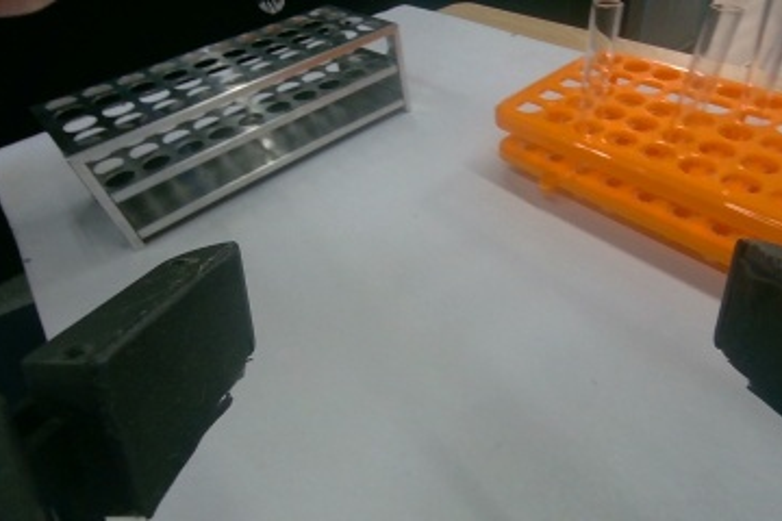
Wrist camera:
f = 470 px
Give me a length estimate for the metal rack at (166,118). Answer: about 239 mm
